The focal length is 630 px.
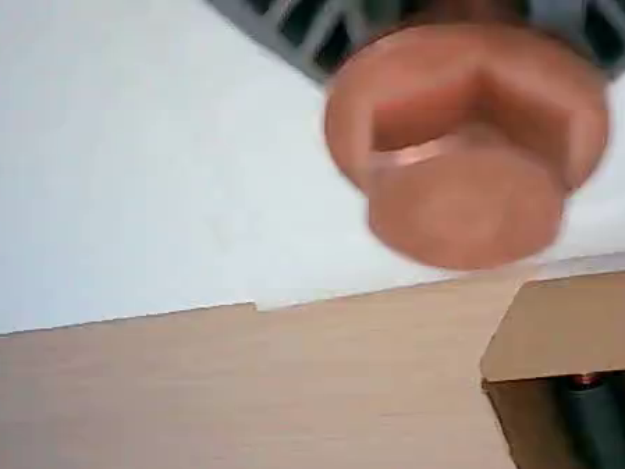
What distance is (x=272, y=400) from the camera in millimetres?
239

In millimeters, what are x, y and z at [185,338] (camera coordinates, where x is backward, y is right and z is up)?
(-235, -47, -39)

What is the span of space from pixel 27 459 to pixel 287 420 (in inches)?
4.08

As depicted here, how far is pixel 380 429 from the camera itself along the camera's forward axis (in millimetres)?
238

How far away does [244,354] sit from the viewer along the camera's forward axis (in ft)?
0.767

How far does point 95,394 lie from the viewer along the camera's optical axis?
24.2 cm

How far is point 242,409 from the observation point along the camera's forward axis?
240 millimetres

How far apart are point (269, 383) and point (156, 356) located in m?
0.044

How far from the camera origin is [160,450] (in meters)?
0.246

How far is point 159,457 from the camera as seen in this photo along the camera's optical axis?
247 mm

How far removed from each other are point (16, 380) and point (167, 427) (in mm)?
62

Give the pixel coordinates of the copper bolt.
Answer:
(462, 138)

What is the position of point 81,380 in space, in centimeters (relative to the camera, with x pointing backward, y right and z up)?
(-24.1, -8.9, -5.6)

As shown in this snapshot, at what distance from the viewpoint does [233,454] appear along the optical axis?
0.803ft

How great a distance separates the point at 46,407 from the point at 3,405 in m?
0.017
